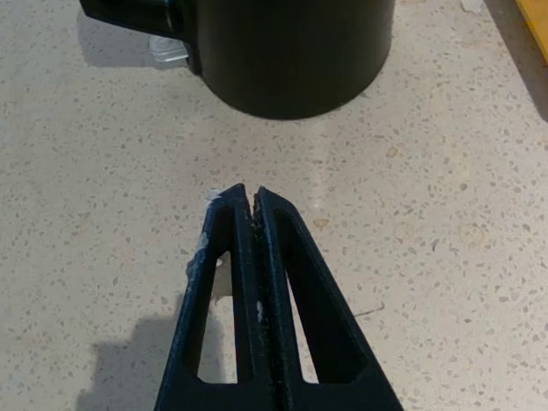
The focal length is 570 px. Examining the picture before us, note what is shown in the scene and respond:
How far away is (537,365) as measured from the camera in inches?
12.34

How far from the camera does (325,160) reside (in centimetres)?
36.4

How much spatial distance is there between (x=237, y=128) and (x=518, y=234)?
7.08 inches

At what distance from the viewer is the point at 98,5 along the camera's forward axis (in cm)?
30.8

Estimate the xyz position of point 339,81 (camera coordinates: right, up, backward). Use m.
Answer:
(0.038, 0.076, -0.356)

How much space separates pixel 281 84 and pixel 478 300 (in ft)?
0.550

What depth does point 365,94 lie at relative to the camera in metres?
0.381

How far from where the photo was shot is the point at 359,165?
14.25 inches

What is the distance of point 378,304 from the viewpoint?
1.079 ft

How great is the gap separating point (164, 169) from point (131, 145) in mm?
31

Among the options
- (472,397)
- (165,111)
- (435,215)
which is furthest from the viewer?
(165,111)

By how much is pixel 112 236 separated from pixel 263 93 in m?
0.131

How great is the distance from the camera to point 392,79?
1.260 feet

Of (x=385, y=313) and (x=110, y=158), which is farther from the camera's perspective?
(x=110, y=158)

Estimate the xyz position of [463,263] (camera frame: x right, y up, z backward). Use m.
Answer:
(0.105, -0.033, -0.336)

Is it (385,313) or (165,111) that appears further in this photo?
(165,111)

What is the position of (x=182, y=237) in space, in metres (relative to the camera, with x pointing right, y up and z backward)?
(-0.059, -0.019, -0.349)

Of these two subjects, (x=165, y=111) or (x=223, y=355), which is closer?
(x=223, y=355)

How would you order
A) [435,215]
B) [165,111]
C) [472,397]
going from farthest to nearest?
[165,111], [435,215], [472,397]

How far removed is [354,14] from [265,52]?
0.052 meters

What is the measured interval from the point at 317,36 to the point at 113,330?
20.7cm

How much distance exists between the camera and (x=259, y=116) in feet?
1.242

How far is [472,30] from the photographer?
0.394 meters
